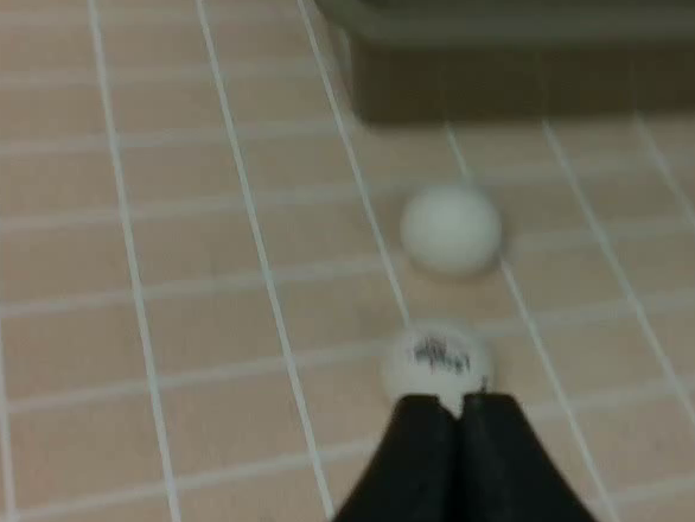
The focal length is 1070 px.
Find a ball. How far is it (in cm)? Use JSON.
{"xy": [452, 222], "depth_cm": 42.3}
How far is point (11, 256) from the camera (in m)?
0.40
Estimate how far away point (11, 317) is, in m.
0.38
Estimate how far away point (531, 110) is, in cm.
49.5
